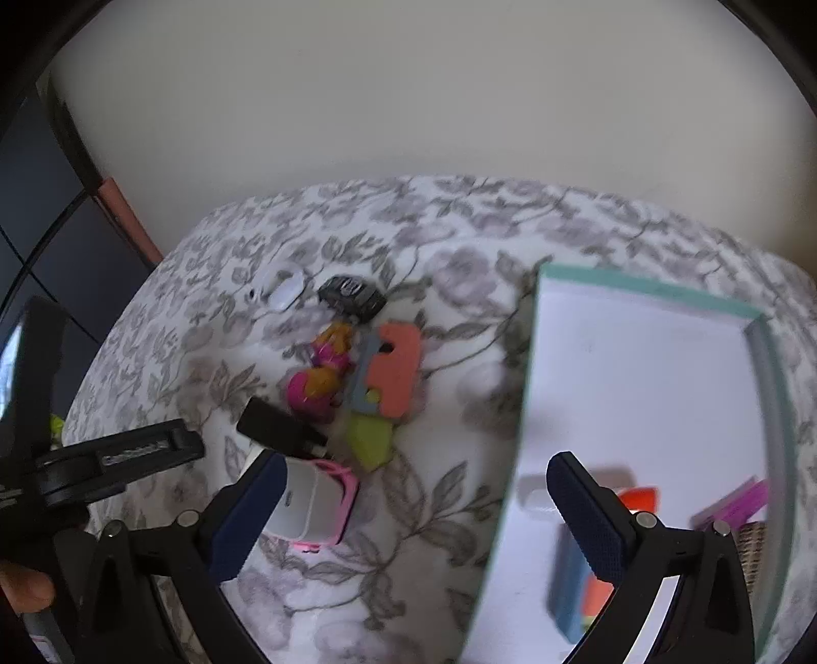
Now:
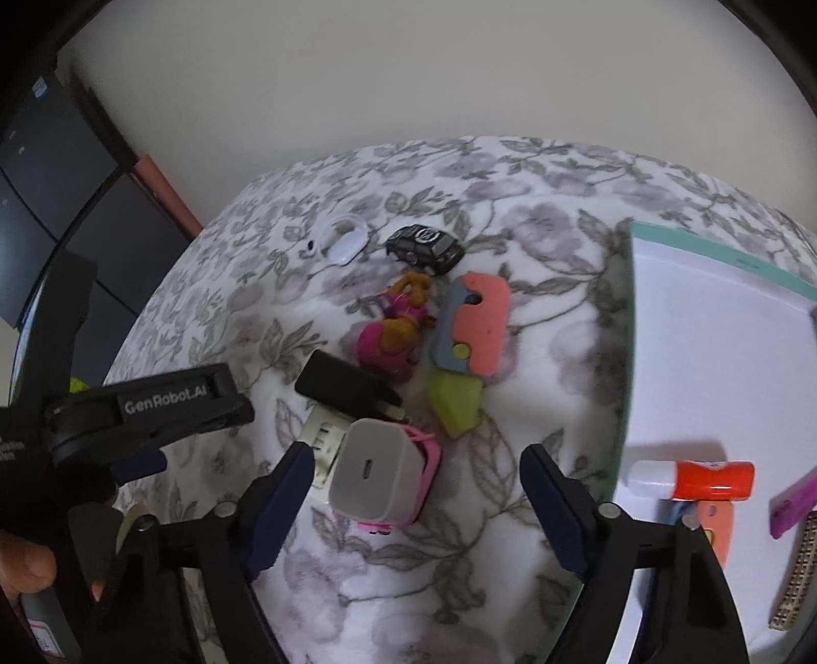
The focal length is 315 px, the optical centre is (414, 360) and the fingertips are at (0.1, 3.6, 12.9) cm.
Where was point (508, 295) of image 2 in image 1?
[419, 342]
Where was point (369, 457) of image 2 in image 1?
[290, 489]
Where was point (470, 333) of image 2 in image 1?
[382, 379]
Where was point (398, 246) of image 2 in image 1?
[327, 296]
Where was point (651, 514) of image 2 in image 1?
[554, 537]
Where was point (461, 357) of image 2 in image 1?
[373, 402]
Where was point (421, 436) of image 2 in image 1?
[339, 471]
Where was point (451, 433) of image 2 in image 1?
[366, 467]
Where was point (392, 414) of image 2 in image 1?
[315, 452]
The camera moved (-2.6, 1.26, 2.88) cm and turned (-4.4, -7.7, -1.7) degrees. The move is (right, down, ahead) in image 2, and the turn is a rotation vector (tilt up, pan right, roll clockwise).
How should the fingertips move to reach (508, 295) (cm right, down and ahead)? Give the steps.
Same point in image 1: (419, 342)
Lens distortion: too large to triangulate
Depth by eye ≈ 19.1 cm
Right of the camera ≈ 6.0 cm
Down from the camera ≈ -4.1 cm
Offset = (right, down, depth) - fingertips = (6.0, -4.1, 19.1) - (0.1, 3.6, 12.9) = (5.9, -7.7, 6.2) cm
Between the fingers? no
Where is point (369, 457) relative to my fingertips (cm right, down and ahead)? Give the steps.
Same point in image 1: (290, 489)
Lens distortion: too large to triangulate
Depth by eye ≈ 12.1 cm
Right of the camera ≈ -1.8 cm
Down from the camera ≈ 3.9 cm
Offset = (right, down, depth) - fingertips = (-1.8, 3.9, 12.1) - (0.1, 3.6, 12.9) = (-1.9, 0.3, -0.8) cm
Between the fingers? yes
